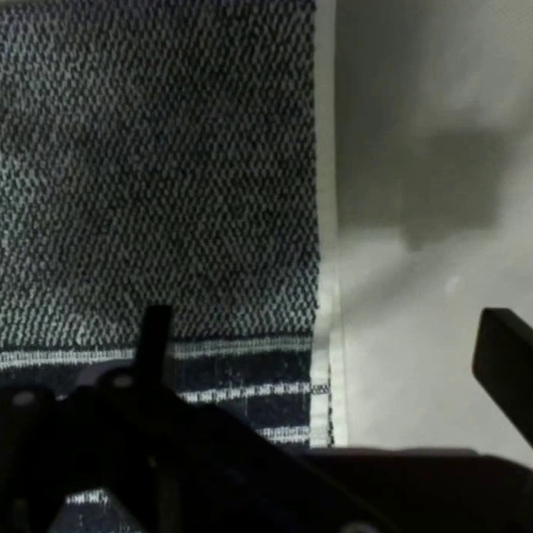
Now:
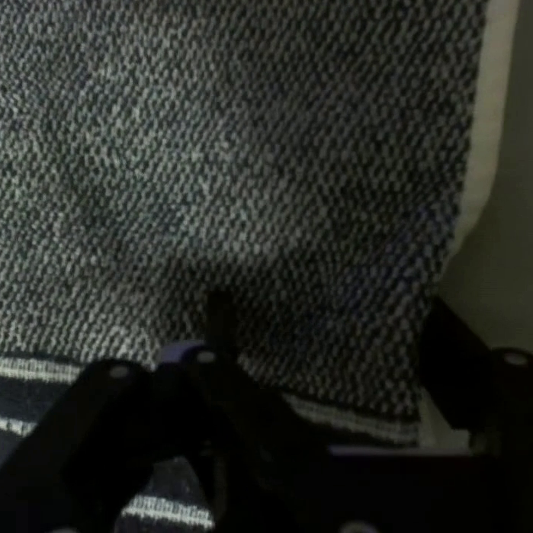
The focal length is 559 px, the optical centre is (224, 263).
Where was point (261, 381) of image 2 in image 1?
[193, 334]
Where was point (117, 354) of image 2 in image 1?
[76, 336]
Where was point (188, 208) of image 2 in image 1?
[115, 211]
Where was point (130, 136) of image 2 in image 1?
[52, 157]
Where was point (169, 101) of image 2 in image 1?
[80, 123]
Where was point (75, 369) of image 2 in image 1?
[43, 353]
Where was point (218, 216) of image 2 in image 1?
[140, 214]
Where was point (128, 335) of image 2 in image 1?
[83, 319]
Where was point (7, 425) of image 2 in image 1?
out of view
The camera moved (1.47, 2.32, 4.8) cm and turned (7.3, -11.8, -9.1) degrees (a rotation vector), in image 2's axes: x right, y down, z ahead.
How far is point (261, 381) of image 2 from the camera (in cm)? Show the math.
Match in image 1: (193, 334)
Lens distortion: small
Corrected for the turn = (193, 334) rotated by (-7.3, 11.8, 9.1) degrees = (292, 412)
Shift in x = 292 − 261 = 31 px
Pixels from centre = 292 − 224 = 68 px
Depth = (focal length × move right − pixels from centre × move ahead) / shift = (559 × 1.47 − 68 × 4.8) / 31 = (821.73 − 326.4) / 31 = 495.33 / 31 = 16.0 cm
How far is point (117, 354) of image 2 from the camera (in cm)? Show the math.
Match in image 1: (76, 336)
Lens distortion: small
Corrected for the turn = (76, 336) rotated by (-7.3, 11.8, 9.1) degrees = (177, 391)
Shift in x = 177 − 117 = 60 px
Pixels from centre = 177 − 224 = -47 px
Depth = (focal length × move right − pixels from centre × move ahead) / shift = (559 × 1.47 − (-47) × 4.8) / 60 = (821.73 − (-225.6)) / 60 = 1047.33 / 60 = 17.5 cm
